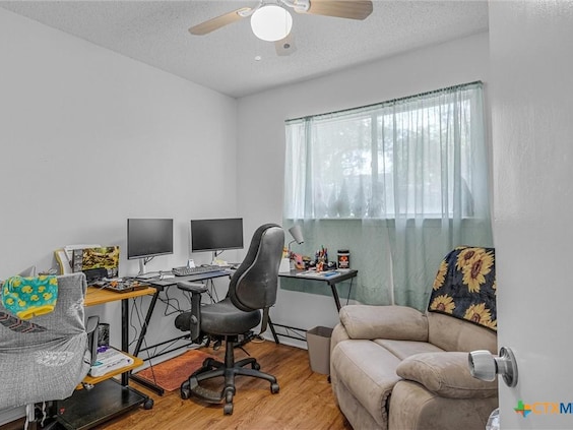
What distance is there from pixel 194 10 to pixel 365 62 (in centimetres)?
154

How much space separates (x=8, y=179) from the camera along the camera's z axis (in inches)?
83.6

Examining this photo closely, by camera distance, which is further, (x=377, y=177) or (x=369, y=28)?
(x=377, y=177)

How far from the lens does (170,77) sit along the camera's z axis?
315 centimetres

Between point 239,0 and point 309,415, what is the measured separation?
104 inches

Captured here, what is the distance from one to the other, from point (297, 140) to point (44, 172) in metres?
2.15

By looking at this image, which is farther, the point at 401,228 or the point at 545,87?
the point at 401,228

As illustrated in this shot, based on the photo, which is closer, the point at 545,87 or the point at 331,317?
the point at 545,87

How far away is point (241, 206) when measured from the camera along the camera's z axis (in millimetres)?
3848

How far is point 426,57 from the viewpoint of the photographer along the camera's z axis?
2.79 meters

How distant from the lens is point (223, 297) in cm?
374

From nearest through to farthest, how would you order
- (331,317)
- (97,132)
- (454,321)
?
(454,321) → (97,132) → (331,317)

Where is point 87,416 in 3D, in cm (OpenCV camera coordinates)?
(-120, 121, 202)

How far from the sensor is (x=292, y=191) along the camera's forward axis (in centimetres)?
343

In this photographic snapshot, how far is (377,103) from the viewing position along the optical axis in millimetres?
2977

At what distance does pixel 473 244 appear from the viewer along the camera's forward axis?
2.55m

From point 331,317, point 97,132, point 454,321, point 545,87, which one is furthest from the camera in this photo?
point 331,317

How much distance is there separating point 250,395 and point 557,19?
255 cm

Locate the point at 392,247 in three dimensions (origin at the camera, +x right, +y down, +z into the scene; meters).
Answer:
(0.87, 0.27, 2.85)

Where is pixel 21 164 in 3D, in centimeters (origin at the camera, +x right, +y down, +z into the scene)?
(-174, -33, 219)

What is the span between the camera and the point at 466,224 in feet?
8.45

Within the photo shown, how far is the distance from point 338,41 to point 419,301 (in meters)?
2.10

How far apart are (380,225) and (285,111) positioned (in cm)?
153
